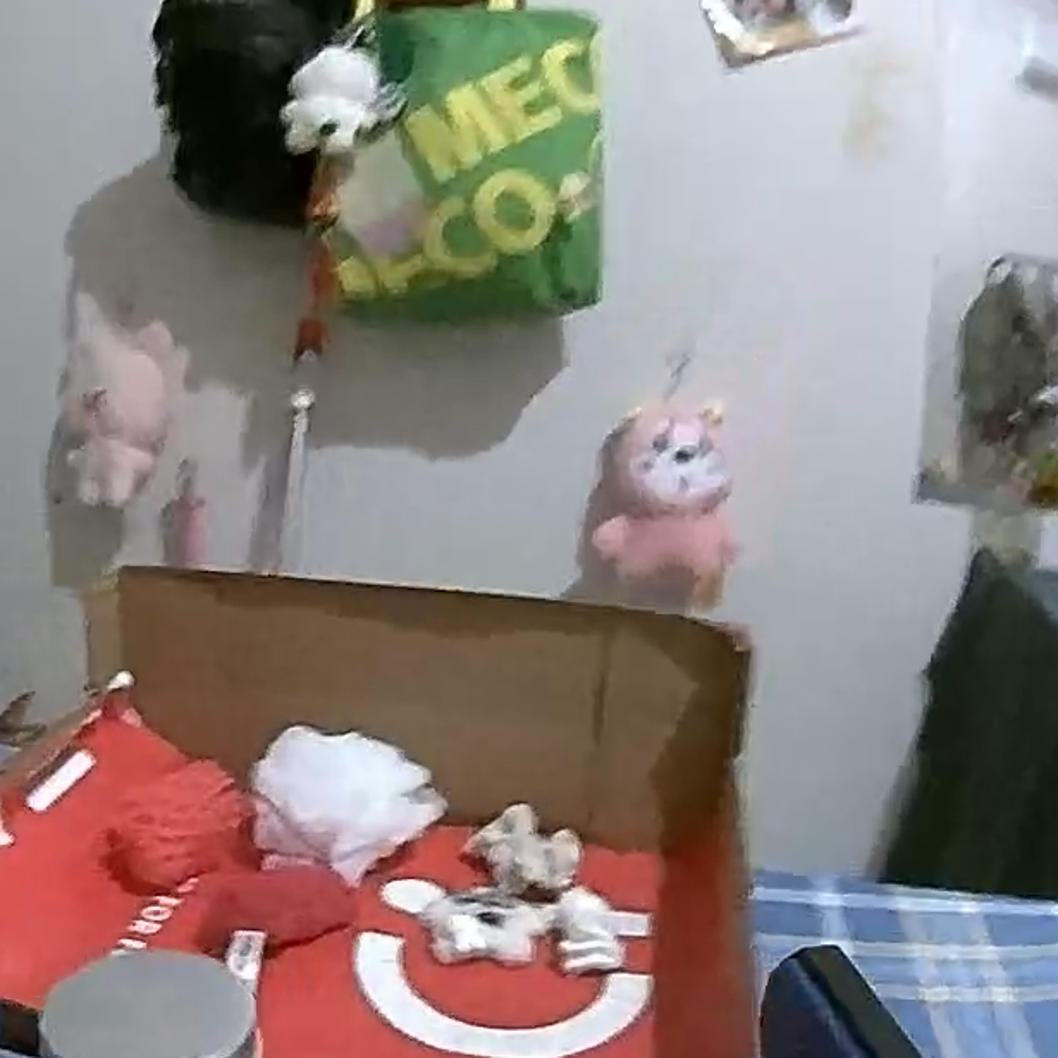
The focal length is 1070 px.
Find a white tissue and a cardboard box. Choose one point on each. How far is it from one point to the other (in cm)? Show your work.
White tissue: at (338, 799), depth ≈ 52.2 cm
Cardboard box: at (604, 721), depth ≈ 56.1 cm
Difference across the image ≈ 14.6 cm
Depth difference = 56.1 − 52.2 = 3.9 cm
Straight-line distance = √(difference across the image² + depth difference²) = √(14.6² + 3.9²) = 15.1 cm
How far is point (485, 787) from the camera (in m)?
0.59
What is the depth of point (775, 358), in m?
1.24
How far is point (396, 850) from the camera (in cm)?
57.5
